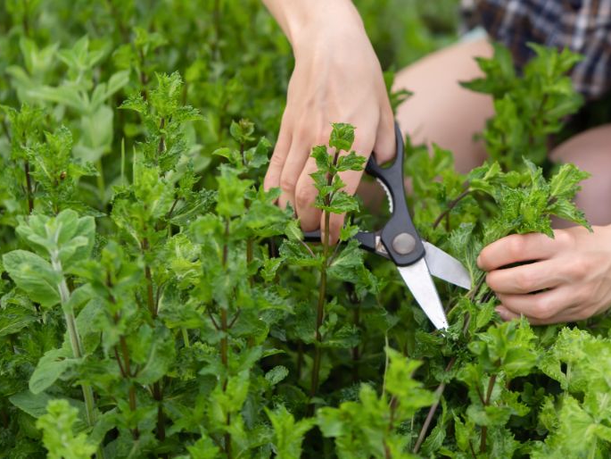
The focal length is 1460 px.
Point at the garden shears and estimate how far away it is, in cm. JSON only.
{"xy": [407, 243], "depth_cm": 105.1}
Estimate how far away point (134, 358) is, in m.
0.905
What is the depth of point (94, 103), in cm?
119.4
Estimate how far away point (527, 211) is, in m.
1.008
